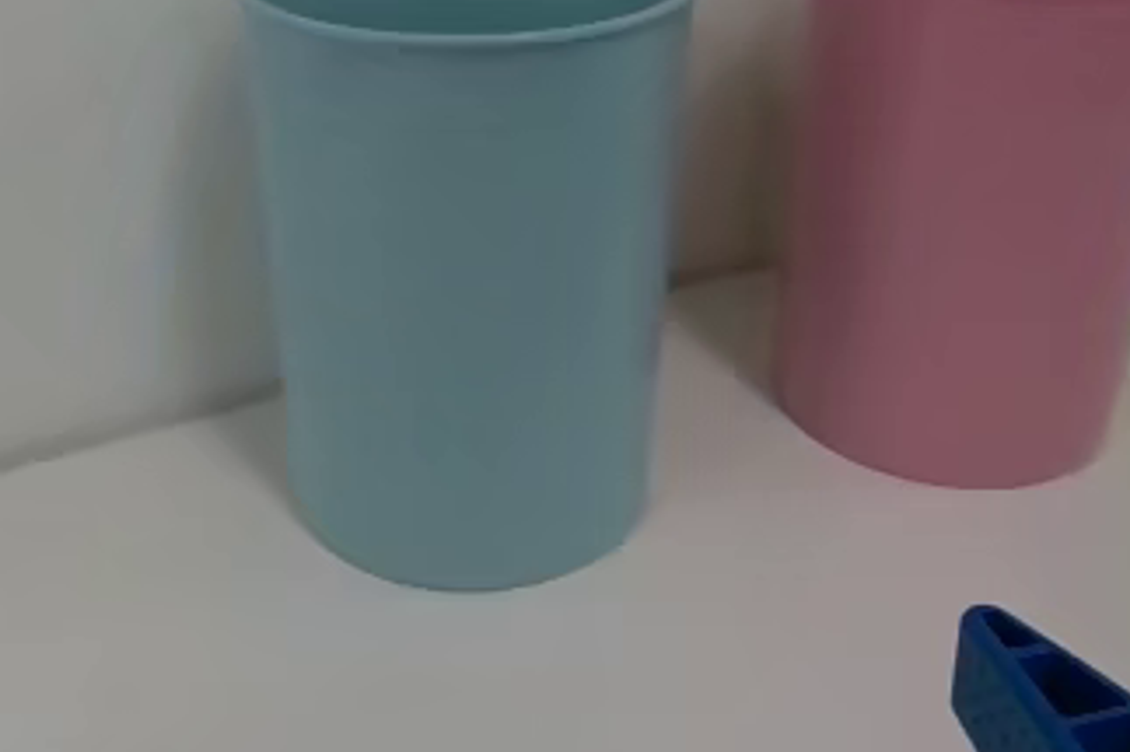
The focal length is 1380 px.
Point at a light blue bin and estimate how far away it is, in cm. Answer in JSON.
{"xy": [470, 176], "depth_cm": 44.0}
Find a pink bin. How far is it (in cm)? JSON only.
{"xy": [995, 138], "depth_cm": 50.8}
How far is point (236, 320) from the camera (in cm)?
62.2
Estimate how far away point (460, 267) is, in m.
0.458
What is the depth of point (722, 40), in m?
0.671
